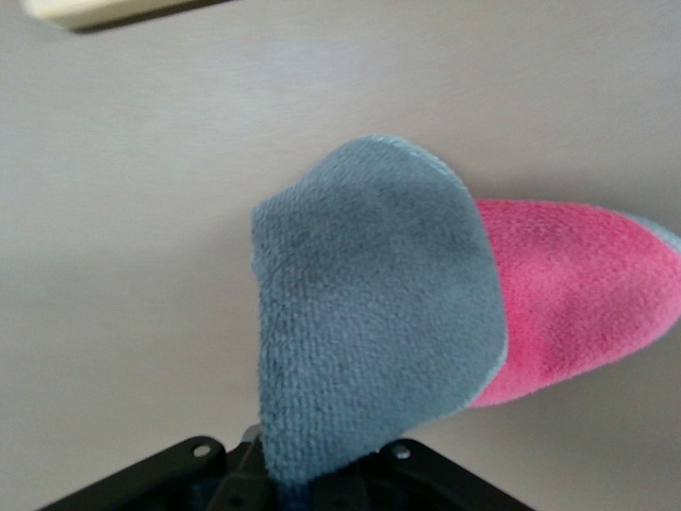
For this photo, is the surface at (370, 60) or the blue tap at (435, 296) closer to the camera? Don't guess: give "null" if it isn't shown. null
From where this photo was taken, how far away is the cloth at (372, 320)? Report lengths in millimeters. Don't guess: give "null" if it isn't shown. 123 millimetres
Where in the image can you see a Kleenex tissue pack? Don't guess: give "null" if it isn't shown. null
